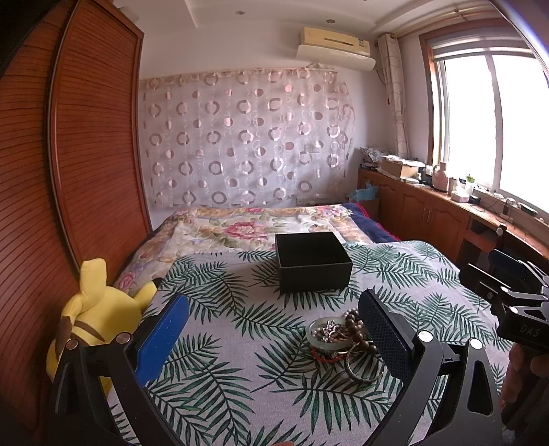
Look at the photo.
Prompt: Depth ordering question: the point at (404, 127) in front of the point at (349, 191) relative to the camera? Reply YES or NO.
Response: YES

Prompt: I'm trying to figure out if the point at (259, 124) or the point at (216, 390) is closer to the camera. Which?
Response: the point at (216, 390)

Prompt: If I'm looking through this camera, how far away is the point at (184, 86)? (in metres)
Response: roughly 1.63 m

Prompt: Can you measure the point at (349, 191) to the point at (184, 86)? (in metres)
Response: roughly 2.19 m

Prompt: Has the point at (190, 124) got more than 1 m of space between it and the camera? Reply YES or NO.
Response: YES

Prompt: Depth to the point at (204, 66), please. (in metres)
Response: roughly 1.58 m

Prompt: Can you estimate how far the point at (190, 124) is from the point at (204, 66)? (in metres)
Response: roughly 0.67 m

